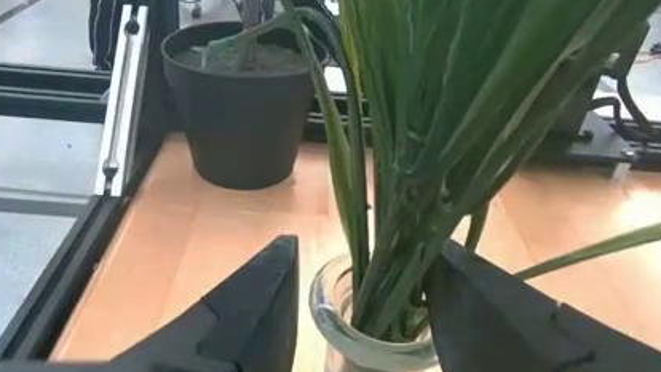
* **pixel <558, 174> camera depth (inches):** 18.2
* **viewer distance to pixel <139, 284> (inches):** 11.9
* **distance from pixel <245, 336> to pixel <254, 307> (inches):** 0.3
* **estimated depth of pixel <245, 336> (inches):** 2.5
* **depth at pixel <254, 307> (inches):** 2.9
